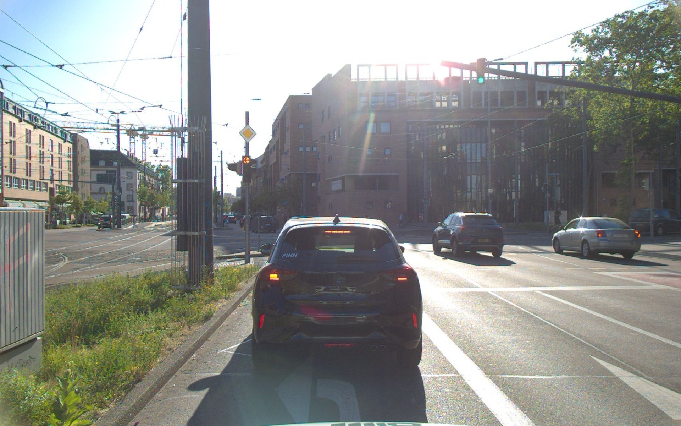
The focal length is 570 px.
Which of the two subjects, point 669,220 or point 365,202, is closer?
point 669,220

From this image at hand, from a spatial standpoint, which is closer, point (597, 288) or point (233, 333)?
point (233, 333)

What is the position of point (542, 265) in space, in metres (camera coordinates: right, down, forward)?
(5.84, 1.60, 17.06)

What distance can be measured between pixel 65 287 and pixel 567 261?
14.8 meters

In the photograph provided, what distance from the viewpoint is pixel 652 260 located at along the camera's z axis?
64.3 ft

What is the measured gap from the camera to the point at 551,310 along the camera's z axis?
928cm

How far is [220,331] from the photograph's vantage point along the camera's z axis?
7.34 metres

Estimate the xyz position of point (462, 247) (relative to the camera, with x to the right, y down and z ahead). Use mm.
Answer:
(4164, 1285, 20434)

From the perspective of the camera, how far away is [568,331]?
760 cm

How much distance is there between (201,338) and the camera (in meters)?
6.59

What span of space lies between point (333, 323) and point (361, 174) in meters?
69.9

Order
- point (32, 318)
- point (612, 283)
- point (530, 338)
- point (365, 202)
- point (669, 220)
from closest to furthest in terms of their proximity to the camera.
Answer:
point (32, 318) < point (530, 338) < point (612, 283) < point (669, 220) < point (365, 202)

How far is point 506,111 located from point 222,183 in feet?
127

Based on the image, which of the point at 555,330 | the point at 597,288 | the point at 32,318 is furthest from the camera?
the point at 597,288

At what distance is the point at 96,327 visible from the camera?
685 cm

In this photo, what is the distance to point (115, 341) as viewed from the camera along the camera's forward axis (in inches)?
245

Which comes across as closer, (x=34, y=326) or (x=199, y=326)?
(x=34, y=326)

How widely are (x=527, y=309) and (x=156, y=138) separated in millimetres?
34560

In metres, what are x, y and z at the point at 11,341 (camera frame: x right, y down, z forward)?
(-2.61, 0.98, 4.47)

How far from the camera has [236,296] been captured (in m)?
9.72

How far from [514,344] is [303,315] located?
297 centimetres

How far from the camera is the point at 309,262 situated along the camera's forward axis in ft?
17.8

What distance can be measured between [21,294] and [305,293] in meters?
2.37
